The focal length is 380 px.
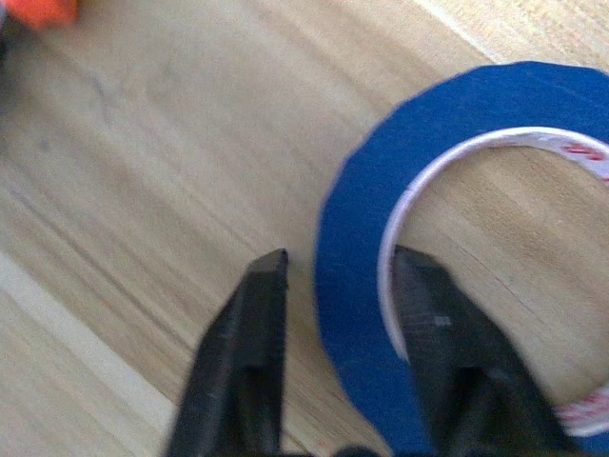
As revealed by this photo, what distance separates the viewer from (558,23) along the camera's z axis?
0.110 m

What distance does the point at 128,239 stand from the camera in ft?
0.387

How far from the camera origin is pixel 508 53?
0.110 meters

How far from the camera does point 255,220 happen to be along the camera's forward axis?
0.116m

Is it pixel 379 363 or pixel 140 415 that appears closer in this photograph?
pixel 379 363

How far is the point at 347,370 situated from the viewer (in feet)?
0.333

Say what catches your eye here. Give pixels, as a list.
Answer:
- blue tape ring [456,237]

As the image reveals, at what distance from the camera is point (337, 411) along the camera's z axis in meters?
0.114

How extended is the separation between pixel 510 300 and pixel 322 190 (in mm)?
65

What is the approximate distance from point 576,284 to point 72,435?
6.52 inches

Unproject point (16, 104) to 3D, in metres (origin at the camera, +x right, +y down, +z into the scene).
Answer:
(-0.089, -0.039, 0.117)

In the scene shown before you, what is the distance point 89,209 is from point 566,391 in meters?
0.155

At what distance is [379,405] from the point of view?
100 mm

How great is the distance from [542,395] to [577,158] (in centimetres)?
7.7

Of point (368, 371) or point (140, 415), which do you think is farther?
point (140, 415)

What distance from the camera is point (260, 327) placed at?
7.1 cm

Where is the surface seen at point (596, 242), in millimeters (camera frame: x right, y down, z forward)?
(88, 4, 110)
